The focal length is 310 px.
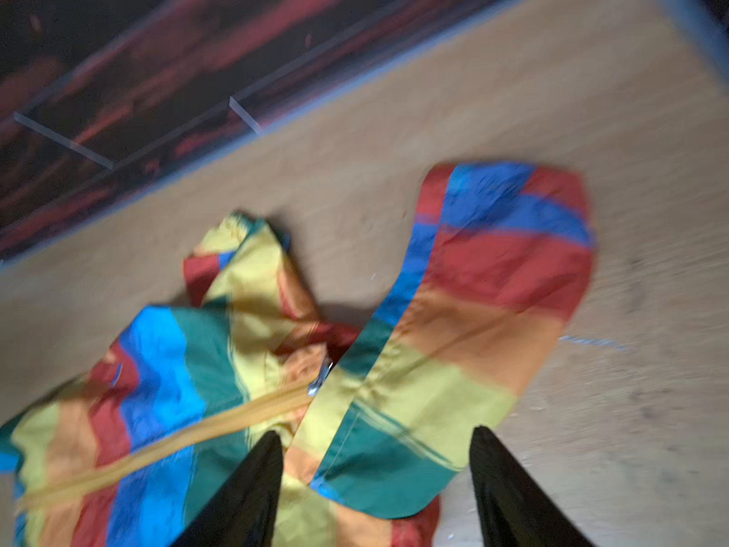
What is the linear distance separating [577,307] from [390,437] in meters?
0.162

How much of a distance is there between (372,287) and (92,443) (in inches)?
12.69

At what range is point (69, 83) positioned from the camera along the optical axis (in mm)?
366

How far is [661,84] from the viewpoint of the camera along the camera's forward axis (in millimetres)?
260

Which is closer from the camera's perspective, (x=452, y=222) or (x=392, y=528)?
(x=392, y=528)

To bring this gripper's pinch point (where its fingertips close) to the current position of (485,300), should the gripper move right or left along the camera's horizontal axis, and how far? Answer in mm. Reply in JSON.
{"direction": "right", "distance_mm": 96}

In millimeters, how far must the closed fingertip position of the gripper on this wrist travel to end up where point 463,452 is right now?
139

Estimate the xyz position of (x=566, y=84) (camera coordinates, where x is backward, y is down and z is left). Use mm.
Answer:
(-292, -173, -197)

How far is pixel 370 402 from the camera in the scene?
0.223 meters

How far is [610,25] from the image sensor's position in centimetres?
29.1

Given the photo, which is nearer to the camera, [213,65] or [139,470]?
[139,470]

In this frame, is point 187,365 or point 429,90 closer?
point 187,365

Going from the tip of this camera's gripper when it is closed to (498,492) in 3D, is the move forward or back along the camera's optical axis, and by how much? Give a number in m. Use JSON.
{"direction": "back", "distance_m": 0.021}

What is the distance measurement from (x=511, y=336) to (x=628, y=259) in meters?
0.117

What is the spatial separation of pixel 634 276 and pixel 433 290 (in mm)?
153

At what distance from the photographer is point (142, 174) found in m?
0.509

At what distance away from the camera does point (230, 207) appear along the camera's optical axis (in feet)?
1.383

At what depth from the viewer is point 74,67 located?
35.2 centimetres

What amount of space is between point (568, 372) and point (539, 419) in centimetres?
4.1

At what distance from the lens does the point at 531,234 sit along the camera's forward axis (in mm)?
235

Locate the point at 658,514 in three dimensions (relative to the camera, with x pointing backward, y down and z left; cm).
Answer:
(-19.4, 14.6, -19.0)

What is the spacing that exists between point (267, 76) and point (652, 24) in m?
0.414

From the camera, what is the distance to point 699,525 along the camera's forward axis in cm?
18.6

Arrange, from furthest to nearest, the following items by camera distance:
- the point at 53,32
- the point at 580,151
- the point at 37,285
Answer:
the point at 37,285 > the point at 53,32 > the point at 580,151

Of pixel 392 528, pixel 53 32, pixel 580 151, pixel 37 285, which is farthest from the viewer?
pixel 37 285

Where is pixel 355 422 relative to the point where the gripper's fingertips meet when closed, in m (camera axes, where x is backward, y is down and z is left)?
(-0.125, 0.050, 0.007)

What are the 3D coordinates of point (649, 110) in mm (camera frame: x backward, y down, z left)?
(-258, -132, -247)
